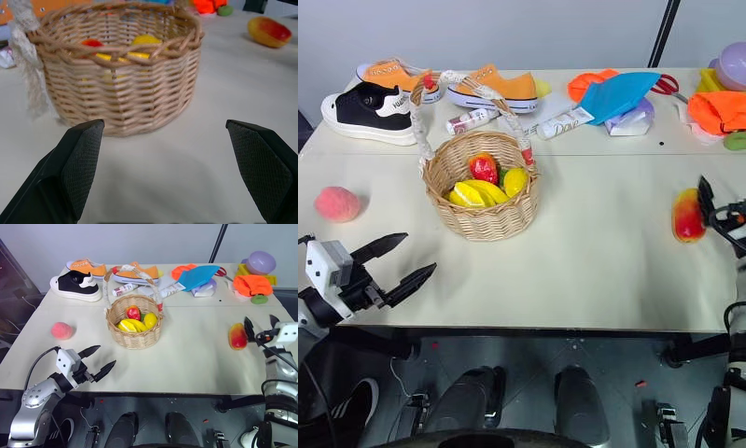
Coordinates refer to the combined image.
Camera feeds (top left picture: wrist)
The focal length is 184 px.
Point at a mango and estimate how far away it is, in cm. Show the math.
Position in the image: (270, 31)
Edge pixels: (247, 23), (289, 41)
Size in pixels = √((289 - 247)² + (41 - 23)²) = 46 px
Real size ≈ 10.2 cm
Depth = focal length × real size / size in pixels = 184 × 10.2 / 46 = 40.8 cm
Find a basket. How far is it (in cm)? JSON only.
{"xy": [121, 93], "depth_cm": 16.7}
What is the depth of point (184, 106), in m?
0.233
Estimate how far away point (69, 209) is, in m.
0.066
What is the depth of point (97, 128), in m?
0.094
